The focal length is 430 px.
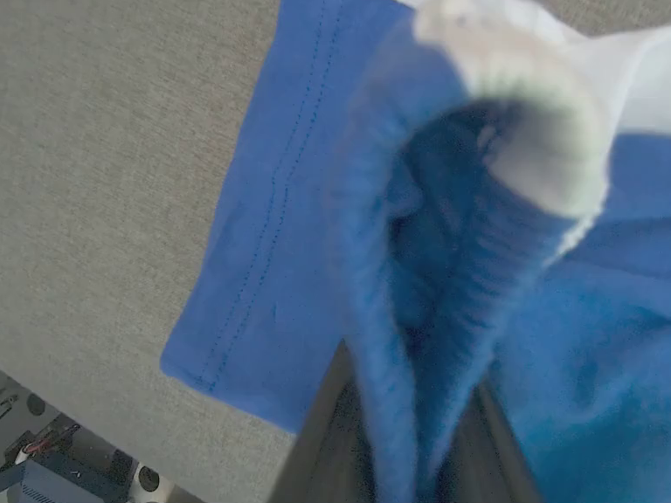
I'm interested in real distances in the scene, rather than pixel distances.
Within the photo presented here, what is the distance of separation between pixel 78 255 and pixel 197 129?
78mm

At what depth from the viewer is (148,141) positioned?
17.4cm

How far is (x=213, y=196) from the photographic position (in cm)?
16.8

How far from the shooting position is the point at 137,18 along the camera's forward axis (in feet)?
0.559

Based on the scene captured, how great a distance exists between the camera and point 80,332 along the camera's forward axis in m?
0.203

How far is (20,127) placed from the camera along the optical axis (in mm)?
195

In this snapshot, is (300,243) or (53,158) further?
(53,158)

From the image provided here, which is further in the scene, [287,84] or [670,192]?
[287,84]

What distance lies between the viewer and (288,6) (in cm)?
14.4

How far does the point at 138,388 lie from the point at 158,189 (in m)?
0.086

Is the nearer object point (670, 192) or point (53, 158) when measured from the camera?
point (670, 192)

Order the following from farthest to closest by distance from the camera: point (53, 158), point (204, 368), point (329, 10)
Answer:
point (53, 158) > point (204, 368) > point (329, 10)

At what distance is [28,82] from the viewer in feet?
0.624

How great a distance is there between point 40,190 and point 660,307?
0.233 meters

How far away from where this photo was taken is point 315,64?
143 mm

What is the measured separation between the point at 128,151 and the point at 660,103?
0.185 metres

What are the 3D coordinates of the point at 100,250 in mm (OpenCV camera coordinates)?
(-96, -1, 190)

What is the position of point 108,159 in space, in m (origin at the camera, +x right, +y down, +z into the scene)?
(-0.089, -0.037, 0.182)

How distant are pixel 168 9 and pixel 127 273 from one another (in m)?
0.104

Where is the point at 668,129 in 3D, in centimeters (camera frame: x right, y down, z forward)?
(9.8, -3.6, 11.4)

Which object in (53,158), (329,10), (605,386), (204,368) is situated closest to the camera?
(605,386)

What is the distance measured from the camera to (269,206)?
155 millimetres
